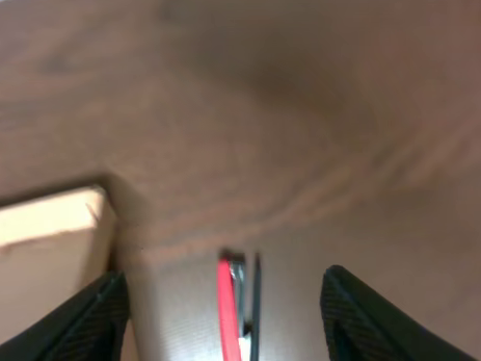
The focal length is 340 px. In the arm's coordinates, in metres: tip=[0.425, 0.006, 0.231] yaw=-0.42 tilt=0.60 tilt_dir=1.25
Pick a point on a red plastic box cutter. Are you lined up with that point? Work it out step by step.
Red plastic box cutter: at (239, 330)
Spot straight below the gripper: (241, 249)
Error right in the image ≈ -0.001 m
Error up in the image ≈ -0.075 m
Image right, in the arm's axes = (cos(yaw), sin(yaw)) = (cos(-0.42), sin(-0.42)) = (0.913, -0.408)
Image up, in the arm's axes = (-sin(yaw), cos(yaw)) = (0.408, 0.913)
Move = error right * image right + error up * image up = -0.001 * (0.913, -0.408) + (-0.075) * (0.408, 0.913) = (-0.032, -0.068) m
Goal = tip + move = (0.425, 0.006) + (-0.032, -0.068) = (0.393, -0.062) m
Length of the move = sqrt((-0.032)^2 + (-0.068)^2) = 0.075 m
Lined up (within 0.02 m)? 0.075 >= 0.02, so no
